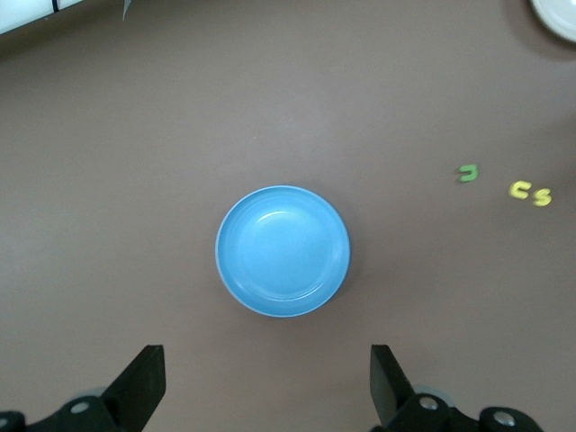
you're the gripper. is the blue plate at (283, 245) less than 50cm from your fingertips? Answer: yes
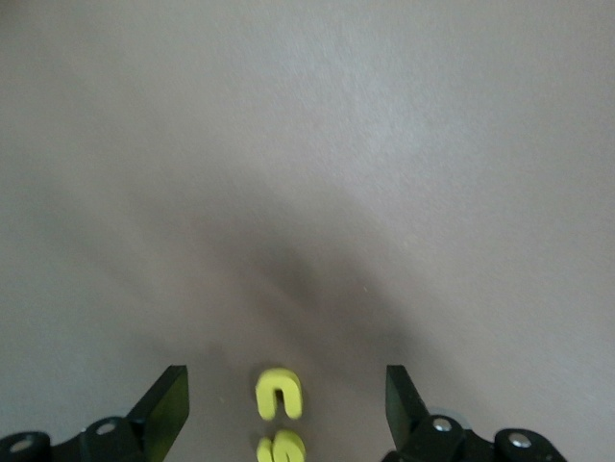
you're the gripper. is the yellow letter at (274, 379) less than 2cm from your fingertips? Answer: no
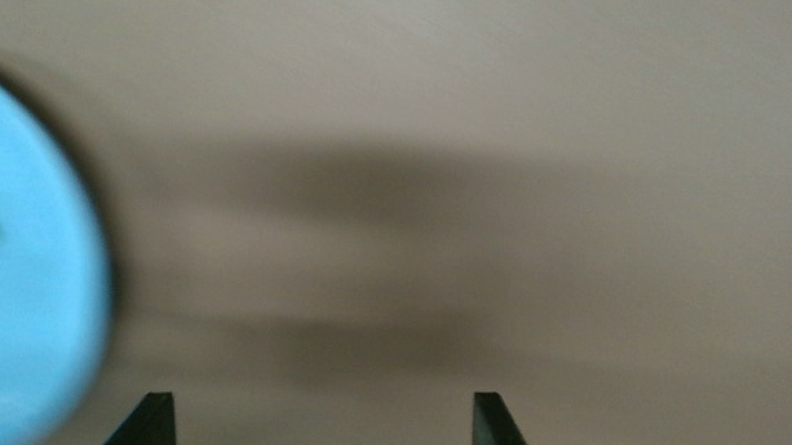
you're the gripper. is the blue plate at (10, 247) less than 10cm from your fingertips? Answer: no
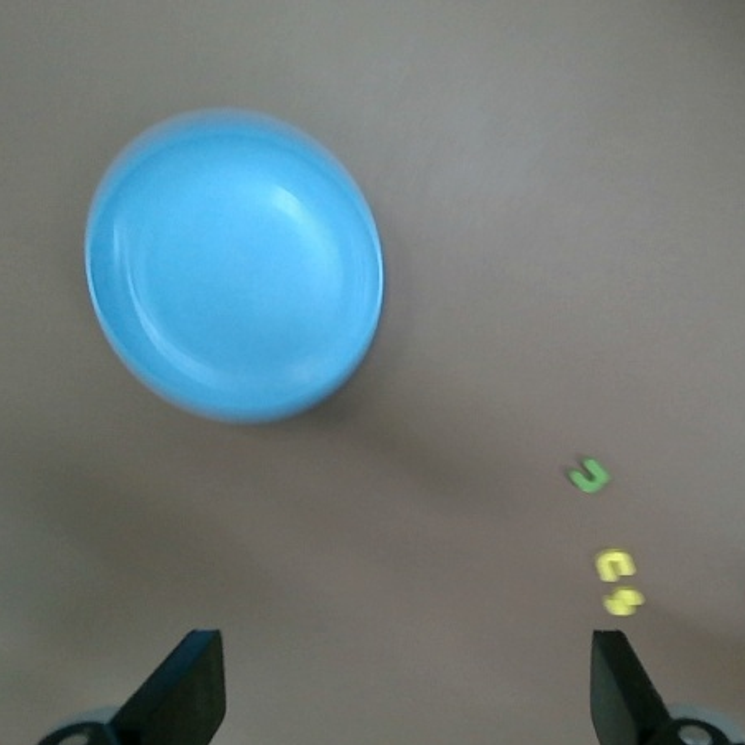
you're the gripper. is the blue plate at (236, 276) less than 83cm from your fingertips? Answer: yes
